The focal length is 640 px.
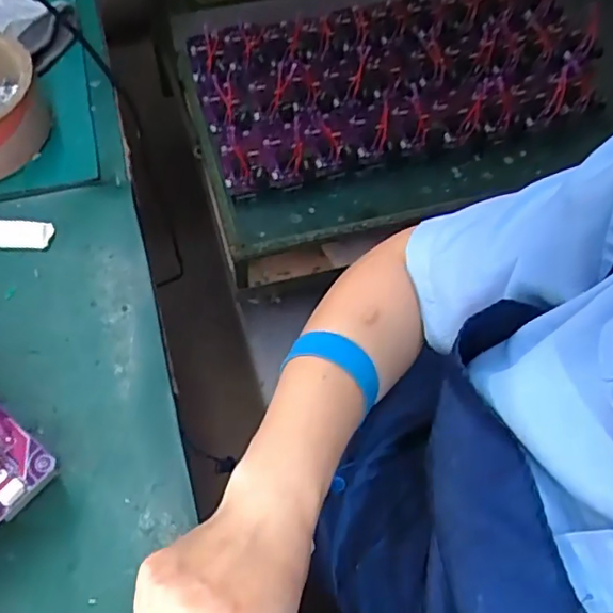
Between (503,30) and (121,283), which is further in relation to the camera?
(503,30)

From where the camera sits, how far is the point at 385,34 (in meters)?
1.364

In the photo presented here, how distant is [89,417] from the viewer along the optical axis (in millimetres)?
387

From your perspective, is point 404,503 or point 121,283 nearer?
point 121,283

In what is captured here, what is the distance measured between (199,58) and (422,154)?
487 mm

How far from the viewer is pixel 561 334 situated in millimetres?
267

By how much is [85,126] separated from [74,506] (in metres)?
0.295

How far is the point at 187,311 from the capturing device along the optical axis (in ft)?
3.748

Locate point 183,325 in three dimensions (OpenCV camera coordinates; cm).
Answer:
(-22.1, 3.4, 114.9)

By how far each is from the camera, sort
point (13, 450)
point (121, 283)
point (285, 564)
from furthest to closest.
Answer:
point (121, 283), point (13, 450), point (285, 564)

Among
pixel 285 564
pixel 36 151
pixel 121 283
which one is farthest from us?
pixel 36 151

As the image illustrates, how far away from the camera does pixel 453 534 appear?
0.303m

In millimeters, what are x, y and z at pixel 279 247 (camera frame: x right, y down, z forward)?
(-48, -104, 1134)

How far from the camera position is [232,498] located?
1.017ft

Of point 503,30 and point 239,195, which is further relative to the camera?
point 503,30

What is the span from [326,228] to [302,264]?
101mm

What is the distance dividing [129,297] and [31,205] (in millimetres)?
109

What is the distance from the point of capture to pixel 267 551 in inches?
11.26

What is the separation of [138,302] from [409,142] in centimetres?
89.2

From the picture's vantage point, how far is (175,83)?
136.7 centimetres

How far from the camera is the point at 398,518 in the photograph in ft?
1.596

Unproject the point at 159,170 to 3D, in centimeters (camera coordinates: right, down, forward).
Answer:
(-29.3, -27.2, 126.0)

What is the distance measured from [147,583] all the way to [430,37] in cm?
131.2
